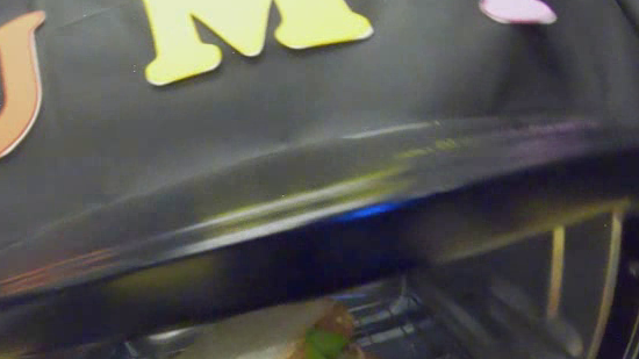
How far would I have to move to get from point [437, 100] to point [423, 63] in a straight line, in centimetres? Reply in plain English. Between point [437, 100] and point [423, 63], the distance is 6.9 cm.
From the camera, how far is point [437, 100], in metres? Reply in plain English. Along the camera's viewing axis, point [437, 100] is 0.562 m out.
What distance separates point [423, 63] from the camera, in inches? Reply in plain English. The range from the camera to point [423, 63] is 21.7 in.
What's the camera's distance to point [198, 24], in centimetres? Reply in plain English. The distance from the camera to point [198, 24] is 49.9 cm.
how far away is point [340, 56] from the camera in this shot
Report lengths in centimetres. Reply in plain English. From the viewpoint of this photo, point [340, 56] is 53.2 cm away.
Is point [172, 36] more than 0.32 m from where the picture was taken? Yes.
